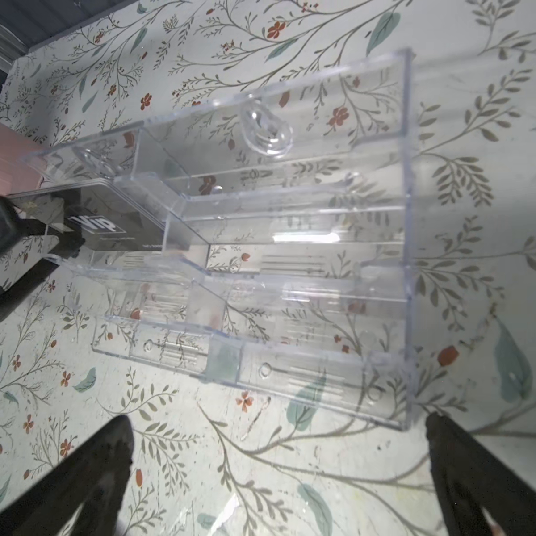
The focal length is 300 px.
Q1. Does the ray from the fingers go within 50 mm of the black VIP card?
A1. No.

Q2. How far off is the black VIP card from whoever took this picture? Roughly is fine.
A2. 143 mm.

